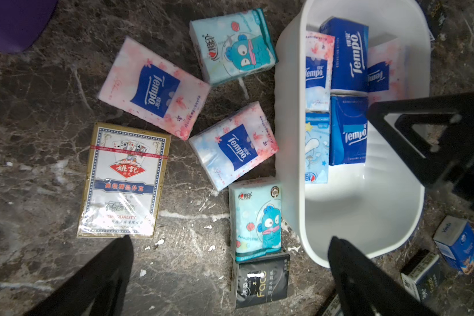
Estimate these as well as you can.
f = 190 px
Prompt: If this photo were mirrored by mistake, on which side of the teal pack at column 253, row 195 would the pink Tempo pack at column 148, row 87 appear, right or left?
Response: right

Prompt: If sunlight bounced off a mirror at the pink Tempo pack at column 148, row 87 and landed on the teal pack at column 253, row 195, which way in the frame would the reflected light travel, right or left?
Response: right

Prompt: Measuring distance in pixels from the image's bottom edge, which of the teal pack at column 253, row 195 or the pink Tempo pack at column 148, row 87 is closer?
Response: the teal pack

